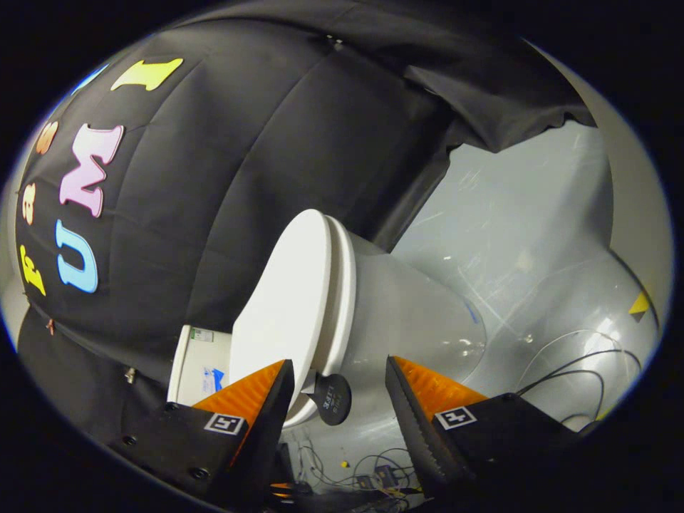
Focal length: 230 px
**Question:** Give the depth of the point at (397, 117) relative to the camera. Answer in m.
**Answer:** 0.604m

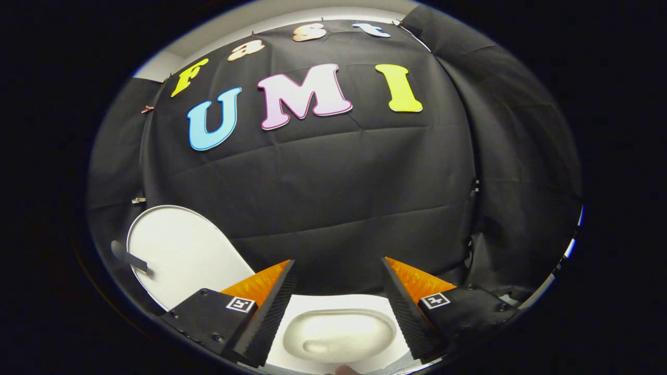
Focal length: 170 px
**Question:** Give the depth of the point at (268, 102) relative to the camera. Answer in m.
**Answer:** 0.559m

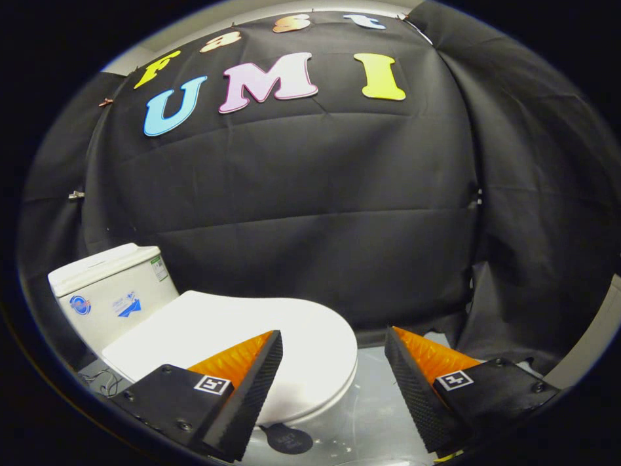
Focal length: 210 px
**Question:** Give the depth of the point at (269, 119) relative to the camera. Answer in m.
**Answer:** 0.613m

